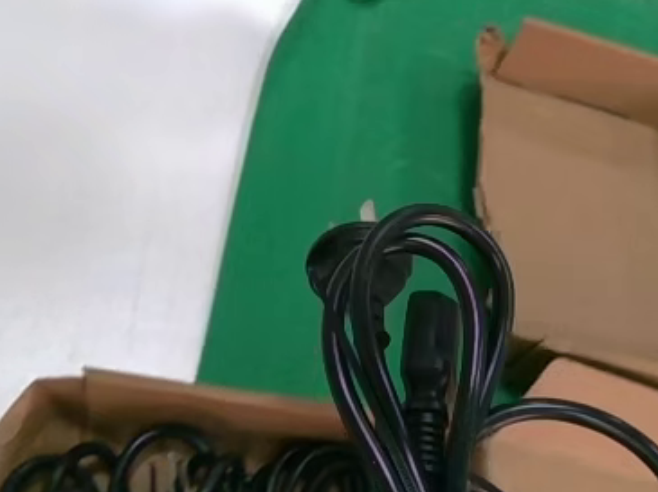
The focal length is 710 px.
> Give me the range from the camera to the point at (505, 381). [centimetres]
39.8
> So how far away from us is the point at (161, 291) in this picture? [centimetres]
39.0
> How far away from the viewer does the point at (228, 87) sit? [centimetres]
47.3
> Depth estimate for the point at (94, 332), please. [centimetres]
37.1
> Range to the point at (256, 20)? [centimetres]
51.0
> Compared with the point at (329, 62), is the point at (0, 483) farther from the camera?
No.
